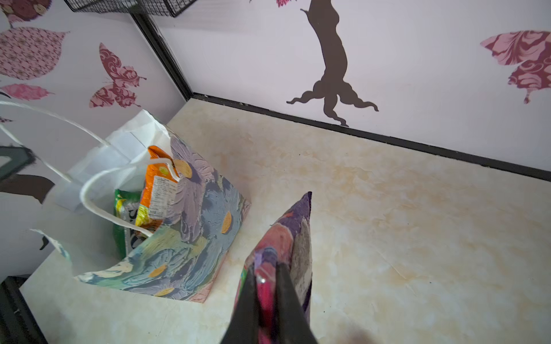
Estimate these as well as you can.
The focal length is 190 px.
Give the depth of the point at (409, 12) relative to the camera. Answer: Roughly 0.331 meters.
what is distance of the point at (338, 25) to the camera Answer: Roughly 0.398 meters.
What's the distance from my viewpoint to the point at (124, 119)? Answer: Roughly 0.659 meters.
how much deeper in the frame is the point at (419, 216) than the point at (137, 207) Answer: Roughly 0.078 meters.
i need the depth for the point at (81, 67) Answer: Roughly 0.533 meters.
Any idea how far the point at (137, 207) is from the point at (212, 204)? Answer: Roughly 0.122 meters.
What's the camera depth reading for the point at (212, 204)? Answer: Roughly 0.291 meters.
